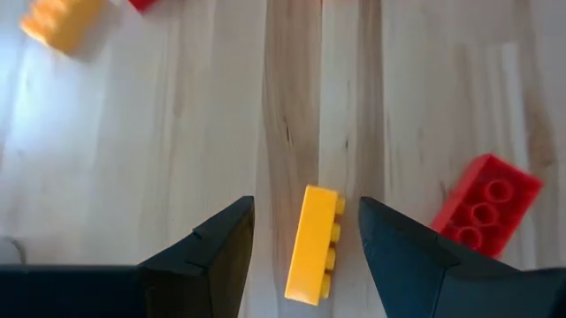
Prompt: does the yellow block at (314, 245) exceed 9 in in distance from the camera
Yes or no?
Response: No

Prompt: Estimate depth: the red block at (485, 203). [inches] No need to be exact.
Response: 6 in

Prompt: Tell me if point (493, 256) is nearer to the camera than 10 in. Yes or no?
Response: Yes

Prompt: What's the camera-distance offset of point (453, 154) beyond point (398, 255)? [inches] No need to be exact.
Response: 5 in

